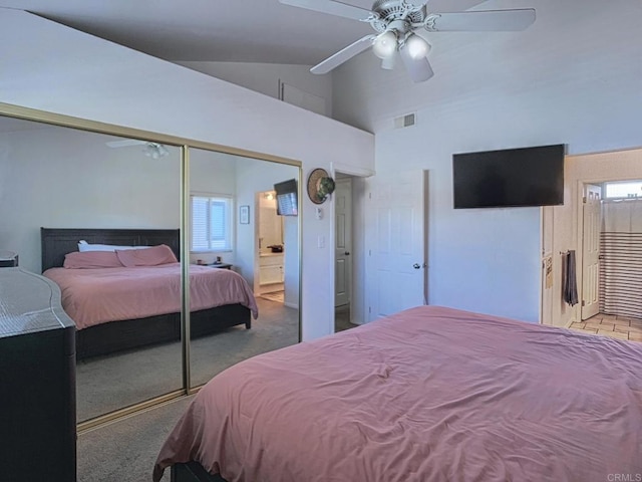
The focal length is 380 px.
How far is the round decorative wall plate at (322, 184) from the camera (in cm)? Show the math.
Endpoints: (319, 167), (319, 204)
True size ≈ 41.0 cm
Size in the image = 204 - 167 = 37 px
Distance = focal length * true size / size in the image = 380 * 41.0 / 37 = 421.1 cm
